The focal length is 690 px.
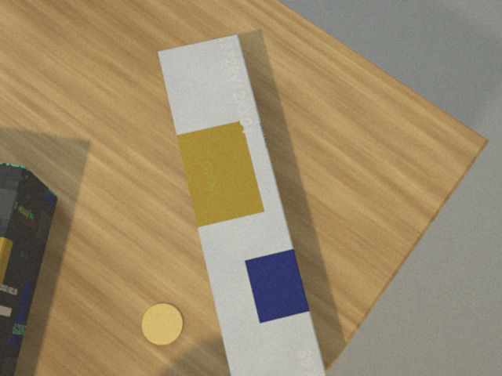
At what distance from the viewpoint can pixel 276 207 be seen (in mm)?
347

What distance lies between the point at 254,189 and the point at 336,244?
6.2 cm

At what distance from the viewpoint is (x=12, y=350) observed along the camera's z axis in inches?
13.92

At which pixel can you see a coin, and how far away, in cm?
(161, 324), 36.7 cm

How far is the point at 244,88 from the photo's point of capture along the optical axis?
1.192 ft

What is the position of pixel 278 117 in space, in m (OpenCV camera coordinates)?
(0.016, -0.040, 0.399)

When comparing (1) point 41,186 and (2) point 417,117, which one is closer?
(1) point 41,186

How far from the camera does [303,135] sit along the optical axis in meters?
0.397

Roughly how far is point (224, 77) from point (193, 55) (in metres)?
0.021

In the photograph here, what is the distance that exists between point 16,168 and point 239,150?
0.109 metres

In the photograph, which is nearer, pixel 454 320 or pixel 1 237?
pixel 1 237

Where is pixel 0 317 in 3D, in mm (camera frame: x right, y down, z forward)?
(-119, 61, 329)

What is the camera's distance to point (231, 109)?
0.360 metres

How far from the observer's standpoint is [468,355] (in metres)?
1.136

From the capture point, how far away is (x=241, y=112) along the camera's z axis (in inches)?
14.16

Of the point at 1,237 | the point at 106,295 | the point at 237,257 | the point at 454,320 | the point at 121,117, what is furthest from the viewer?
the point at 454,320

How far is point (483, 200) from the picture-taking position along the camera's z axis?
120.3 centimetres

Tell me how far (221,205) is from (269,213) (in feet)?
0.079
